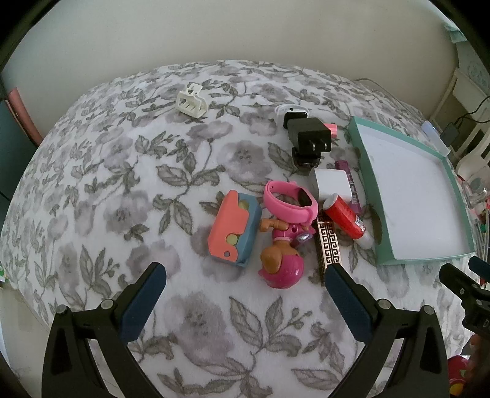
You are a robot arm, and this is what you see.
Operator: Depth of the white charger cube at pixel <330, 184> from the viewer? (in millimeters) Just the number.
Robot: 190
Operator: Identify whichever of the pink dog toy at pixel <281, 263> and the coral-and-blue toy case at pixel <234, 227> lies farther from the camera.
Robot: coral-and-blue toy case
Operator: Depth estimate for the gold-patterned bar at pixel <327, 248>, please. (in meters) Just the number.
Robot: 0.171
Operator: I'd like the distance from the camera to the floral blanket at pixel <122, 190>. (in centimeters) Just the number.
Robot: 21.8
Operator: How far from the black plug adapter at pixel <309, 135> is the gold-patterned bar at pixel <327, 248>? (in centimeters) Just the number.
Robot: 11.7
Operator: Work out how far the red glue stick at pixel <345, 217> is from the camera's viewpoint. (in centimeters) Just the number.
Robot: 16.7
